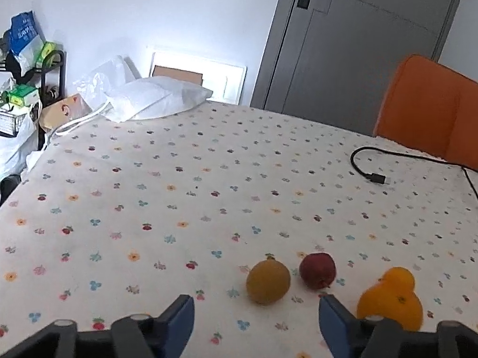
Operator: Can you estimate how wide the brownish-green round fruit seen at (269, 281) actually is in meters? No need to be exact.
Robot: 0.03 m.
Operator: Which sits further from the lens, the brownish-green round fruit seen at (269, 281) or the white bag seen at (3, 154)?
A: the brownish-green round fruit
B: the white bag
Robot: B: the white bag
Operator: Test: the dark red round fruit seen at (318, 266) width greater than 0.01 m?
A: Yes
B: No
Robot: A: Yes
